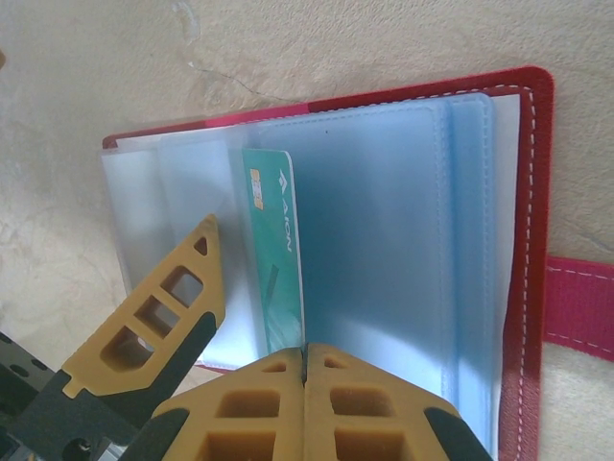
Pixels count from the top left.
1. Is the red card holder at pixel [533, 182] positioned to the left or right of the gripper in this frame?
I'd say right.
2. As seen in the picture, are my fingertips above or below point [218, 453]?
The fingertips appear above point [218, 453] in the picture.
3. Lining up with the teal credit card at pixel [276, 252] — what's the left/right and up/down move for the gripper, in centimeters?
0.8 centimetres to the left and 2.2 centimetres up, roughly.
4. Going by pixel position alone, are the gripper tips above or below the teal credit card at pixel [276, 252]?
The gripper tips appear below the teal credit card at pixel [276, 252] in the picture.
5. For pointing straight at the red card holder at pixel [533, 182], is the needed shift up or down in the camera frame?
Move the hand up.
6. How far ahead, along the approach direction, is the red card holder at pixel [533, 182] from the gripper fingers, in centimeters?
Around 1.1 centimetres forward.
